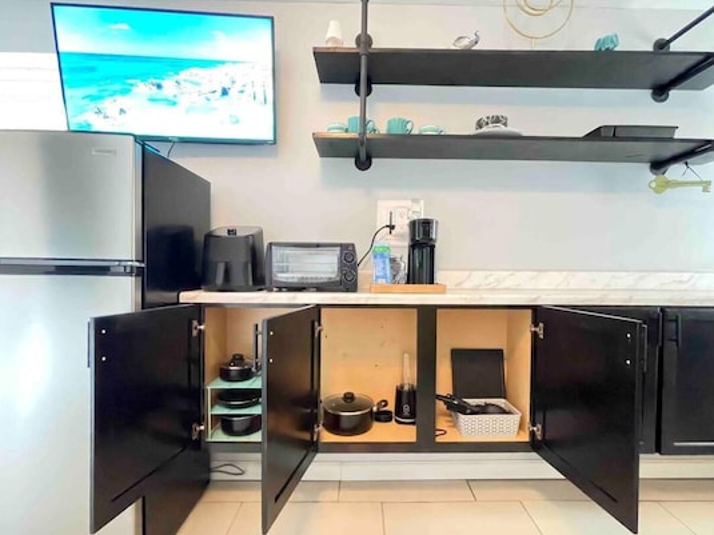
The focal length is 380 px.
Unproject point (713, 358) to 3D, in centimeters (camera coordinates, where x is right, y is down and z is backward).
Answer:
(140, 36, -144)

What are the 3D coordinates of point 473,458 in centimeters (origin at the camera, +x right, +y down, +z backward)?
(58, 95, -185)

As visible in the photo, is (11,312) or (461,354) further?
(461,354)

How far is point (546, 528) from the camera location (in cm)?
146

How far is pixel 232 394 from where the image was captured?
1659 millimetres

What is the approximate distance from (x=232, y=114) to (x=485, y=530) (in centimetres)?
211

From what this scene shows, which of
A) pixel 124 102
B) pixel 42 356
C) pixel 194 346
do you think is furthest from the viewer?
pixel 124 102

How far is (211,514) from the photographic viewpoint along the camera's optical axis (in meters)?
1.59

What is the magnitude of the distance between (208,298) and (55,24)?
143 cm

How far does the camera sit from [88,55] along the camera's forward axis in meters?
1.77

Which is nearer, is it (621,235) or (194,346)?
(194,346)

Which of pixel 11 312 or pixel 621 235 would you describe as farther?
pixel 621 235

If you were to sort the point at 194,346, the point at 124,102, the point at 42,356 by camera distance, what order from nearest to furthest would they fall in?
the point at 42,356 → the point at 194,346 → the point at 124,102

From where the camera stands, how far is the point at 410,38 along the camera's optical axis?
6.37 feet

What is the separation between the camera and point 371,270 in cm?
194

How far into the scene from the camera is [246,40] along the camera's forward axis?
1804 mm

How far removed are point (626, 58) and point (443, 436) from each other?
5.96ft

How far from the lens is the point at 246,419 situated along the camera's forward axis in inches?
62.5

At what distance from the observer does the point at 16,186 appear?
1.21 metres

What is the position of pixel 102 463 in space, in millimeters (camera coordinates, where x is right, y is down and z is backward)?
(-704, 545, -1069)

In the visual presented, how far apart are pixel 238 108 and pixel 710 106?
2.40 metres

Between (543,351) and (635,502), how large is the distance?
1.84 feet

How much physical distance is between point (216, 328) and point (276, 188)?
75cm
